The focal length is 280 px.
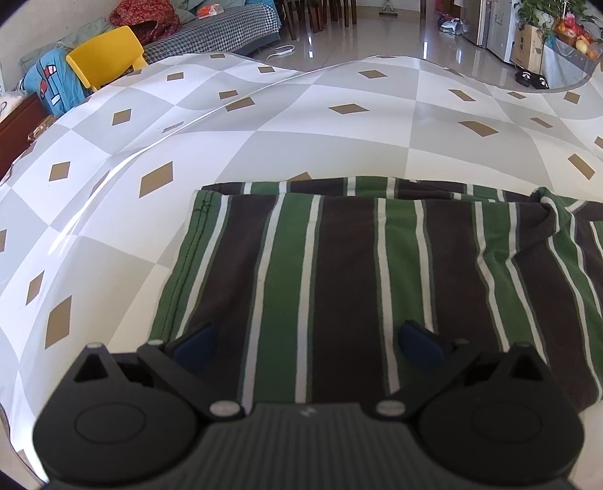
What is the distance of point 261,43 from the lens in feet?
4.70

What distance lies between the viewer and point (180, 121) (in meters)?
0.47

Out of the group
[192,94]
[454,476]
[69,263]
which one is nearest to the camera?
[454,476]

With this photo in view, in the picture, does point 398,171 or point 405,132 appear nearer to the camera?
point 398,171

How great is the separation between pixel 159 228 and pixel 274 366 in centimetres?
17.0

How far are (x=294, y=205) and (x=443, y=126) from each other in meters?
0.22

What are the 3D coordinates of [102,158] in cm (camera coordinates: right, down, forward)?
(-40.3, -20.0, 41.7)

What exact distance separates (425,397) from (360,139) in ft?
0.86

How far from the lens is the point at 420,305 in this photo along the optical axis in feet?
0.50

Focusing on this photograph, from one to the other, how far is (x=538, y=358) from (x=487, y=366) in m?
0.02

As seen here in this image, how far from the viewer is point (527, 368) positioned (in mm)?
67

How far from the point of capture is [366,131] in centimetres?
27.7

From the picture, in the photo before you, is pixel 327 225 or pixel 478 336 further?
pixel 327 225

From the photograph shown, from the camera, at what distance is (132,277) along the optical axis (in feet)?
0.66

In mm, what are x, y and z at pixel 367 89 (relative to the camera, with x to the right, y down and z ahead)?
(96, -275, 387)

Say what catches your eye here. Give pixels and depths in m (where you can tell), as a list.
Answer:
- checked tablecloth (264,132): 0.297 m
- fridge (498,26)
- yellow chair (106,60): 0.518 m
- sofa (211,31): 0.981 m

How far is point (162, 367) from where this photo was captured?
7.4 cm

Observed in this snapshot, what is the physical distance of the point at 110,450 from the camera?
37 mm
